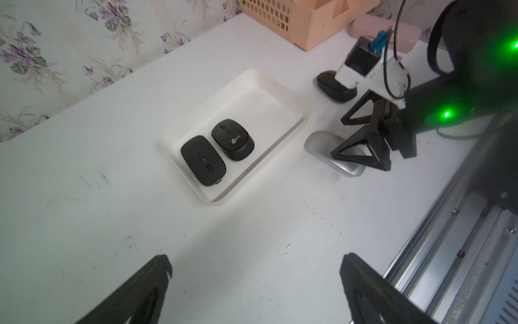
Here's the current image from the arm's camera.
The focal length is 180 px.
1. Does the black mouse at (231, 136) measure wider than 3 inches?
Nope
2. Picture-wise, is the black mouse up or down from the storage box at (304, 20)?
down
